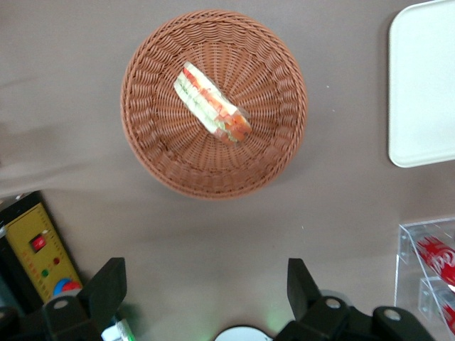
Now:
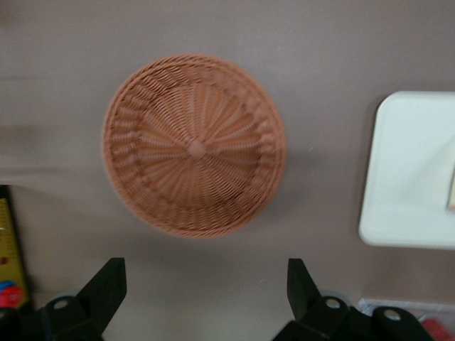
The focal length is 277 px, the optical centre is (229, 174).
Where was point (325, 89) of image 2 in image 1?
[333, 21]
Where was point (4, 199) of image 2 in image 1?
[40, 204]
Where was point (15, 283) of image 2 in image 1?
[71, 280]
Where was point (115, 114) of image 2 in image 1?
[129, 92]
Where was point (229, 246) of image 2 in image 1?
[265, 202]
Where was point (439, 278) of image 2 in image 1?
out of view
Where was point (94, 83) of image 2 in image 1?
[98, 68]
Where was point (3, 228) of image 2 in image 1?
[47, 231]
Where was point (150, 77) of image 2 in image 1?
[156, 47]
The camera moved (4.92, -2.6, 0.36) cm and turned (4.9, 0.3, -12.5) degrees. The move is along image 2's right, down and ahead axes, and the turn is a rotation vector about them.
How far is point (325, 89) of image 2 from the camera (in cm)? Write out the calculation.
Match in image 1: (333, 21)
Lens distortion: small
Corrected for the turn = (333, 21) rotated by (-4.9, -0.3, 12.5) degrees = (354, 75)
Parallax in x = 354 - 325 = 29 px
Pixels from centre = 354 - 229 = 125 px
Depth = (focal length · move right - pixels from centre · move ahead) / parallax = (277 · 4.92 - 125 · 0.36) / 29 = (1362.84 - 45) / 29 = 1317.84 / 29 = 45.4 cm
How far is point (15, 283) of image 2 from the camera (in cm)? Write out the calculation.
Match in image 1: (71, 280)
Lens distortion: small
Corrected for the turn = (71, 280) rotated by (-4.9, -0.3, 12.5) degrees = (41, 269)
Parallax in x = 41 - 15 = 26 px
Pixels from centre = 41 - 229 = -188 px
Depth = (focal length · move right - pixels from centre · move ahead) / parallax = (277 · 4.92 - (-188) · 0.36) / 26 = (1362.84 - (-67.68)) / 26 = 1430.52 / 26 = 55.0 cm
